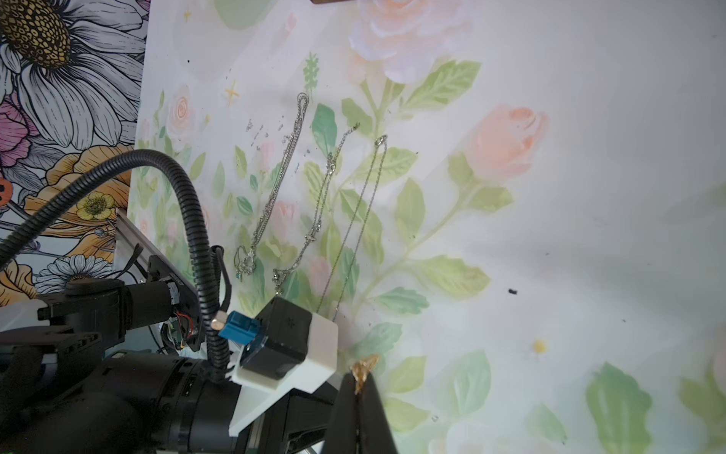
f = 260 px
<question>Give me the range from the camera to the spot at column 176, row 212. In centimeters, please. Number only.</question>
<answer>42.6</answer>
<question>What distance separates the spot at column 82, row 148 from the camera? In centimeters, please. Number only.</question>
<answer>49.5</answer>
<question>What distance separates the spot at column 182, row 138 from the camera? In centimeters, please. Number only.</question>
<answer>41.5</answer>
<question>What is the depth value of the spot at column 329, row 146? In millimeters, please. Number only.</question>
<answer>260</answer>
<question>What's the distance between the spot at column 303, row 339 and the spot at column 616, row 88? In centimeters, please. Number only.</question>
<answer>22.4</answer>
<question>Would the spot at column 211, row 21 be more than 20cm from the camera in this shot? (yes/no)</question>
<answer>Yes.</answer>
